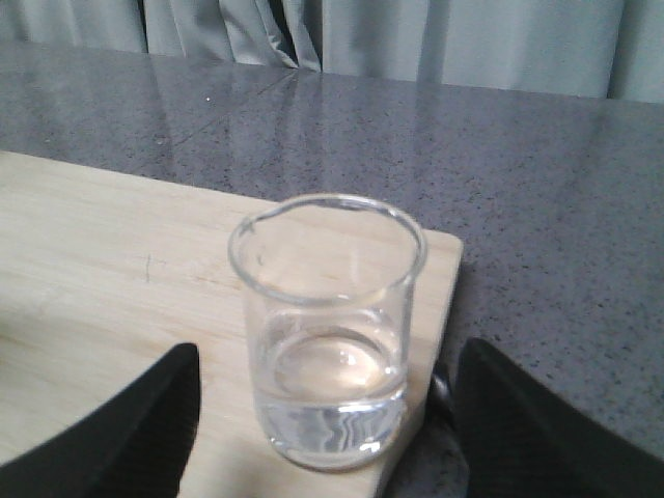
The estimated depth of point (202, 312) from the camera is 19 centimeters.
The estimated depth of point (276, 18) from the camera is 55 centimeters.
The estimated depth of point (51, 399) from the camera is 16 centimeters.
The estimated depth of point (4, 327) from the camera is 18 centimeters.
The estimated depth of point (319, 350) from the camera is 13 centimeters.
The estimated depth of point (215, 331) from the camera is 18 centimeters.
